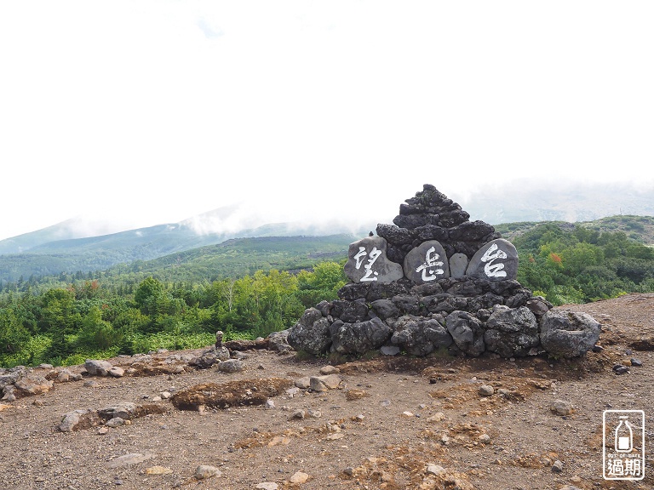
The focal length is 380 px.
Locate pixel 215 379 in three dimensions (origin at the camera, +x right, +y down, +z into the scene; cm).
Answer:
(-264, 321, 905)

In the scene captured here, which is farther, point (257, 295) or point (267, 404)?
point (257, 295)

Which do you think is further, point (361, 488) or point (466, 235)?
point (466, 235)

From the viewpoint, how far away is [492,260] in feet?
35.7

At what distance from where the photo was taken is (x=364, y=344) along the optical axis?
10.1m

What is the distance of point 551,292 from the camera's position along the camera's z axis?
891 inches

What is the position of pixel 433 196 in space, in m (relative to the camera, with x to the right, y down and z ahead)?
(3.33, -1.54, 11.97)

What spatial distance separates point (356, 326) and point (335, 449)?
5.11 m

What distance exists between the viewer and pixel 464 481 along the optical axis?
4281 mm

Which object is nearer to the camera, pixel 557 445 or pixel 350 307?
pixel 557 445

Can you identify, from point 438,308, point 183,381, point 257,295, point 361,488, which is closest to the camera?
point 361,488

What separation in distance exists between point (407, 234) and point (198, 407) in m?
7.22

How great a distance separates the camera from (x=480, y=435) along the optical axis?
17.8 feet

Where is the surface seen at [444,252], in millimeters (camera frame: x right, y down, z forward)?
(3485, 214, 11258)

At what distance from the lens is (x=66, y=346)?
1633 cm

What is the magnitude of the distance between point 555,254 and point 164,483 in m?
34.0

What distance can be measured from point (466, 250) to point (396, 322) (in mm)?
3120

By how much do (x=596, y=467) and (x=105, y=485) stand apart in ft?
19.3

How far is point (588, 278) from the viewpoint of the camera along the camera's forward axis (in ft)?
88.3

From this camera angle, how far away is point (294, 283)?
105ft

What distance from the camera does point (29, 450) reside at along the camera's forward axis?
5574 mm

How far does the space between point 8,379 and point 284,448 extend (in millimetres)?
6862

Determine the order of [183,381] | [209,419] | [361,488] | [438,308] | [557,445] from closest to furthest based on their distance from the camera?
[361,488]
[557,445]
[209,419]
[183,381]
[438,308]
